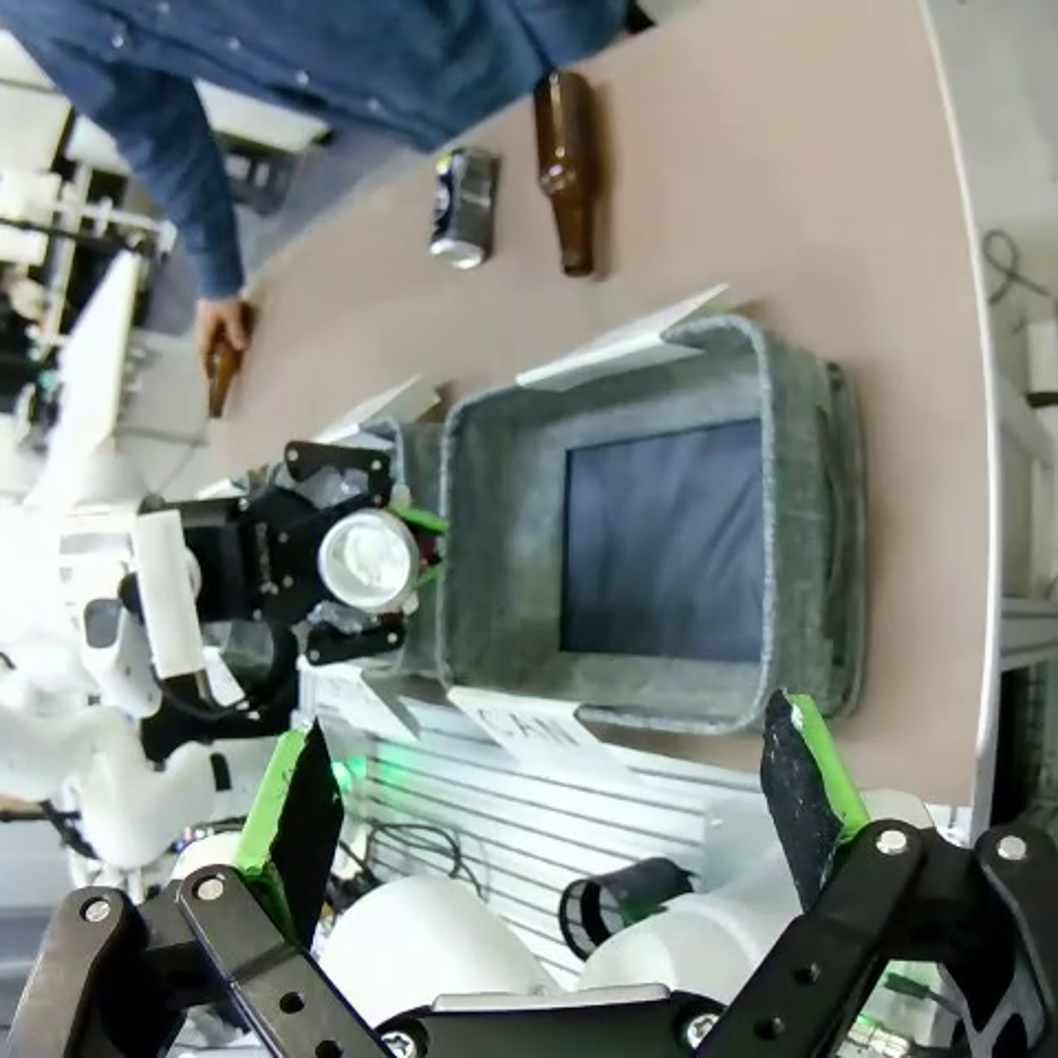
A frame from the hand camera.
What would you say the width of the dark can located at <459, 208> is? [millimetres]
58
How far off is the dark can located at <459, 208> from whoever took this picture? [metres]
0.721
